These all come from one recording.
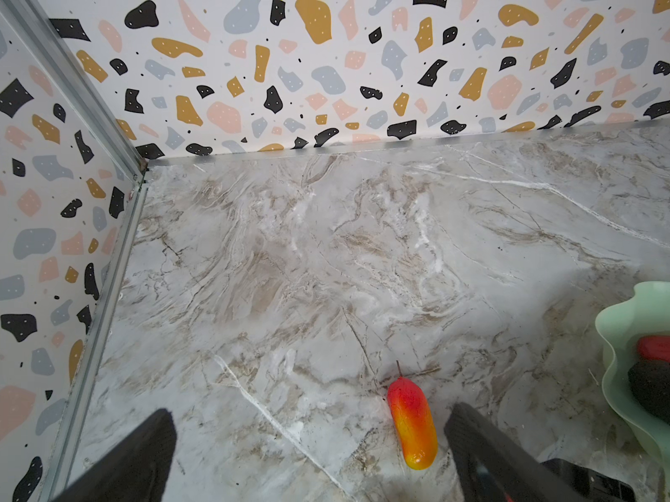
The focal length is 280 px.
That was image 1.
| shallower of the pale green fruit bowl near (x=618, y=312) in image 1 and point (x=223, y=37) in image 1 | The pale green fruit bowl near (x=618, y=312) in image 1 |
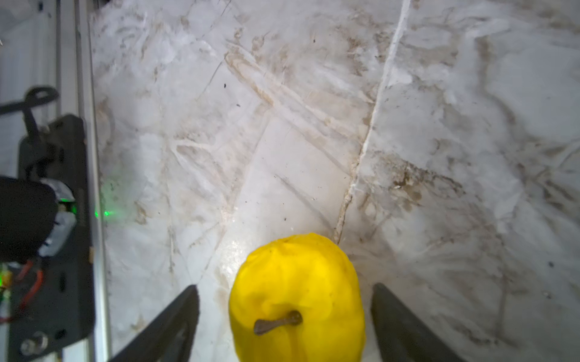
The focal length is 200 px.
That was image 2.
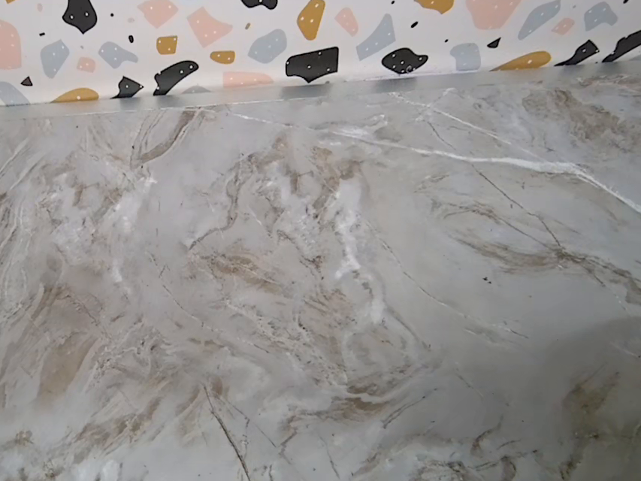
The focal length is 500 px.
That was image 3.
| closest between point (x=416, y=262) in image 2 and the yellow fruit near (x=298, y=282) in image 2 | The yellow fruit near (x=298, y=282) in image 2 |
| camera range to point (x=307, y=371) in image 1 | 34.8 centimeters |
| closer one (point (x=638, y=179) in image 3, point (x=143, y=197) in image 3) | Point (x=143, y=197) in image 3 |
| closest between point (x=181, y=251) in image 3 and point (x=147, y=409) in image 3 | Point (x=147, y=409) in image 3 |
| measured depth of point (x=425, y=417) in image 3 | 40.5 centimeters |
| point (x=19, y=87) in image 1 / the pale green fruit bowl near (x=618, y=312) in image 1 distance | 76.3 centimeters |
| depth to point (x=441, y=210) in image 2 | 13.2 centimeters |
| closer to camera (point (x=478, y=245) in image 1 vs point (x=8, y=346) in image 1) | Point (x=8, y=346) in image 1 |
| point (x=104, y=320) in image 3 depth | 37.8 centimeters |
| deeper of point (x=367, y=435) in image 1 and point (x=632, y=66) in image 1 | Point (x=632, y=66) in image 1 |
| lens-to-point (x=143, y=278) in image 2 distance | 16.1 centimeters |
